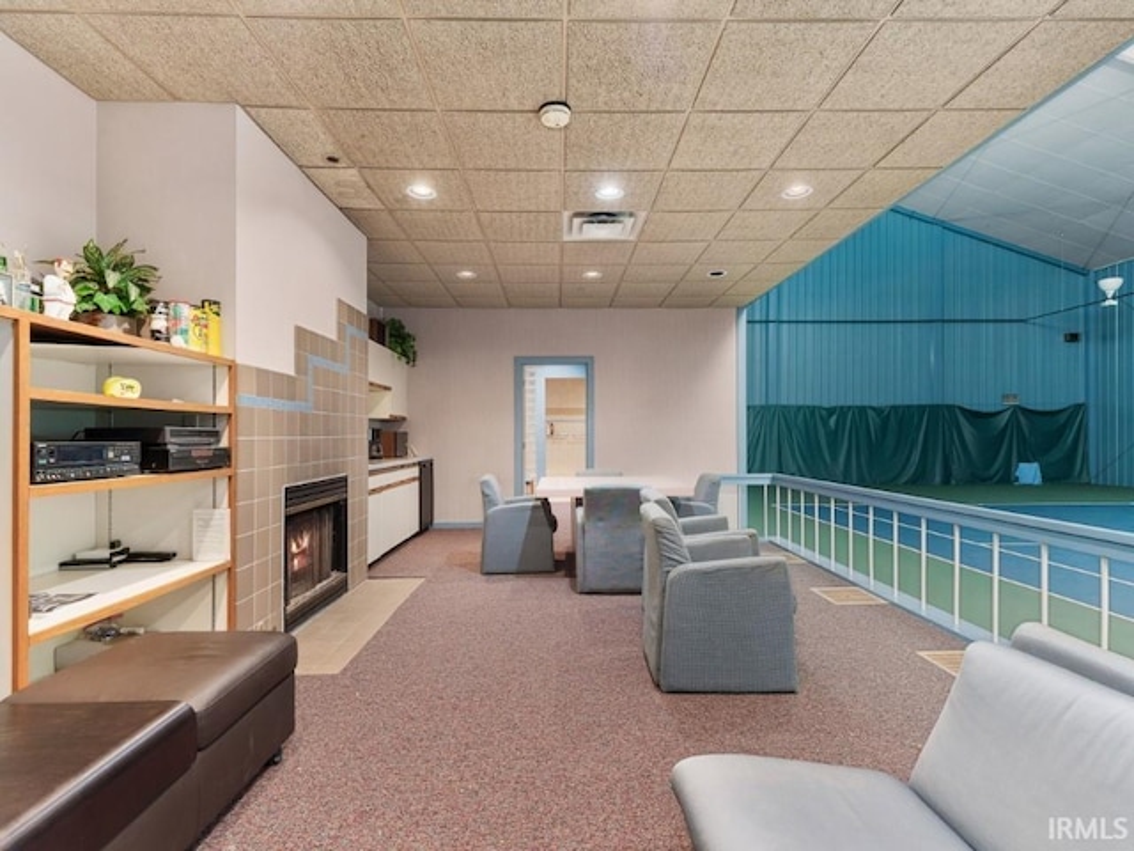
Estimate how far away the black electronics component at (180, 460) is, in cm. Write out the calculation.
Edge pixels: (141, 458), (231, 460)
Actual size ≈ 38.2 cm
Size in the image = √((231 − 141)² + (460 − 458)²) = 90 px
Focal length ≈ 560 px
Depth = focal length × actual size / size in the image = 560 × 38.2 / 90 = 237.7 cm
